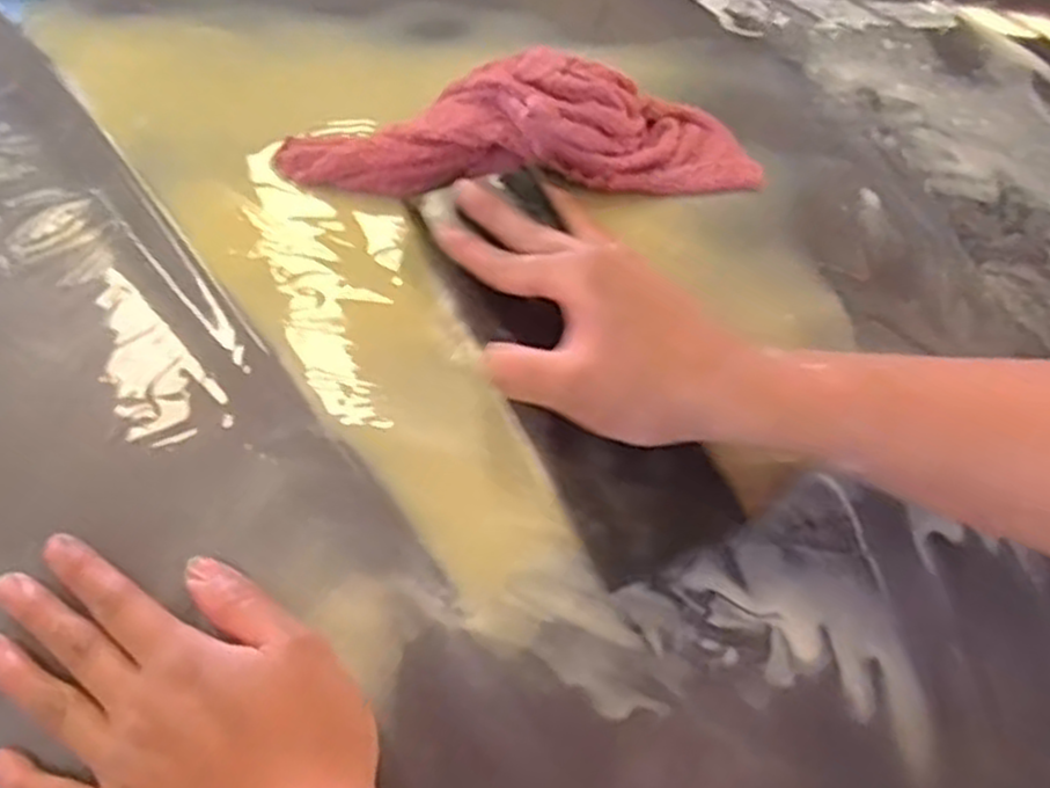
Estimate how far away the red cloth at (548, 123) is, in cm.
52.3
